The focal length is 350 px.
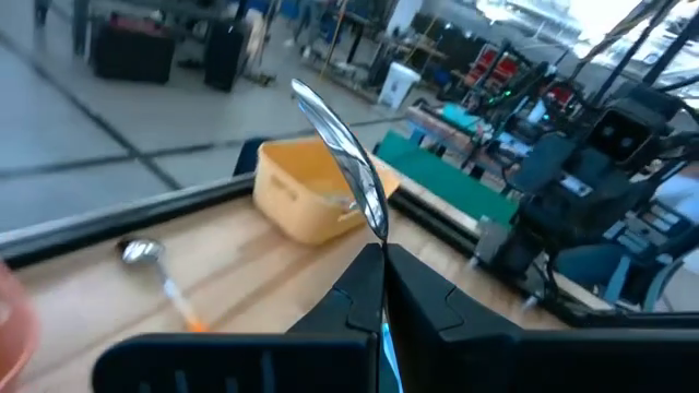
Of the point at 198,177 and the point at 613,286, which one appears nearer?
the point at 613,286

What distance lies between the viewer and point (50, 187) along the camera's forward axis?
4.870ft

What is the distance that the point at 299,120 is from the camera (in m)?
3.504

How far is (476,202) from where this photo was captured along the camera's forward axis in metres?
1.463

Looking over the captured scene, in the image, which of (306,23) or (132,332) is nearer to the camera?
(132,332)

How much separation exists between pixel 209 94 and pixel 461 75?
11.624ft

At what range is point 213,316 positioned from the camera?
31.7 cm

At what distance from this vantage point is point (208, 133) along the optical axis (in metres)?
2.490

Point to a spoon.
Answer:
(348, 161)

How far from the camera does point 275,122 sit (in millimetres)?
3188

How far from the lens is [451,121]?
168.0 cm

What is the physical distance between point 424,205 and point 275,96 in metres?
3.453

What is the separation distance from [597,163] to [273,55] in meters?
5.465

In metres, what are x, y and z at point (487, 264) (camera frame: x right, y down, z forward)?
(0.228, 0.109, 0.592)

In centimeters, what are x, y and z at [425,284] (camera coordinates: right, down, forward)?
(1.6, 1.8, 7.6)

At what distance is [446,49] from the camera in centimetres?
501.5

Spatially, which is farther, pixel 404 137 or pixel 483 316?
pixel 404 137

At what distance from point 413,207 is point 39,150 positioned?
6.163ft
